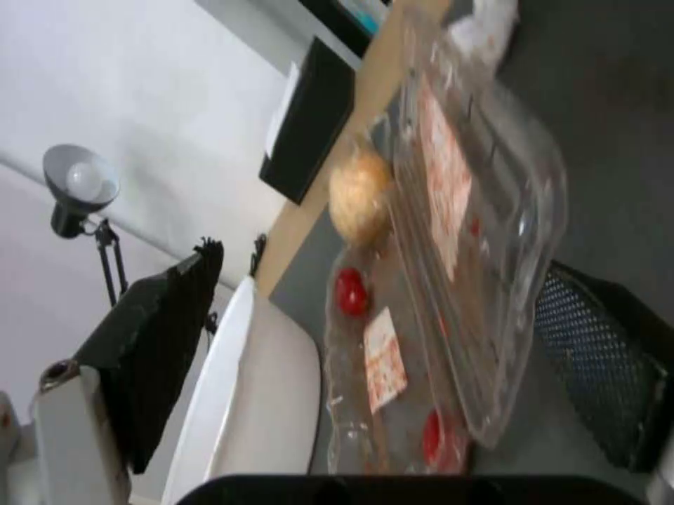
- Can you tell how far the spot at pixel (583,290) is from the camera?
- 89 millimetres
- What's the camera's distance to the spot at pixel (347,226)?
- 343 millimetres
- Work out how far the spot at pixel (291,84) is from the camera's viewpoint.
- 611 millimetres
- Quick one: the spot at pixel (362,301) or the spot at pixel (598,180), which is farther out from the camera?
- the spot at pixel (362,301)
